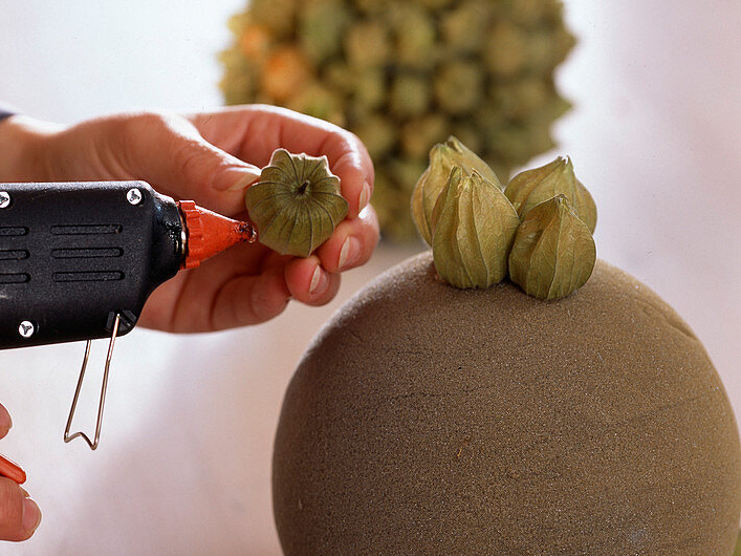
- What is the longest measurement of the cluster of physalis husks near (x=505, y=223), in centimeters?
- 6cm
